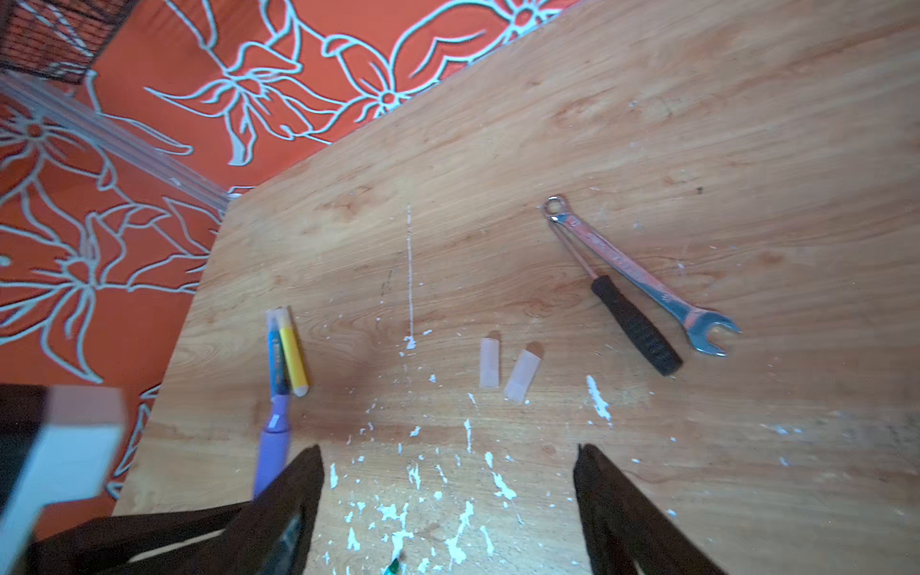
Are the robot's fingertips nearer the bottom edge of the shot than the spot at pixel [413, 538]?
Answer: no
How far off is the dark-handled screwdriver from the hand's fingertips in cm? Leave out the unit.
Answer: 16.9
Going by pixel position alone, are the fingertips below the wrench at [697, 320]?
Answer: yes
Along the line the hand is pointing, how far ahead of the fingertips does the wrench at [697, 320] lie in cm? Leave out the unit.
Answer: 10.9
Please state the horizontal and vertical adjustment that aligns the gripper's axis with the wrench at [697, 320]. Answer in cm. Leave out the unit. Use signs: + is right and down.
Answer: [16.1, 2.7]
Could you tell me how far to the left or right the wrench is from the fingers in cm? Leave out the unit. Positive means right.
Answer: 16.1
